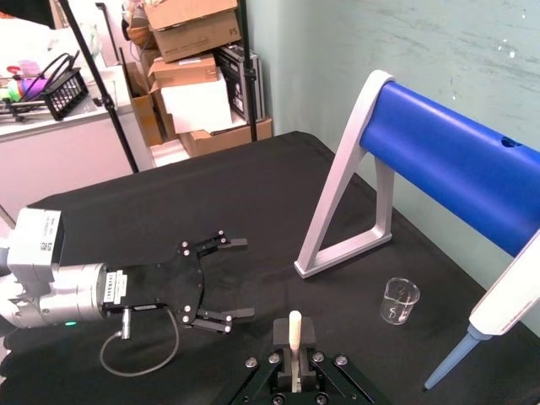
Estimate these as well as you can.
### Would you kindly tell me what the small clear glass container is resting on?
The small clear glass container is on the black table surface.

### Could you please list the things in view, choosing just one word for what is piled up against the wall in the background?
Boxes

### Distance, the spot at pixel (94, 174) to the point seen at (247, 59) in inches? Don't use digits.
Twenty-six inches

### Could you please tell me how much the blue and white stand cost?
The photo can't show its price.

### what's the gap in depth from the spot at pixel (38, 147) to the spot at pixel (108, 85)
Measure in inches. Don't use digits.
Six inches

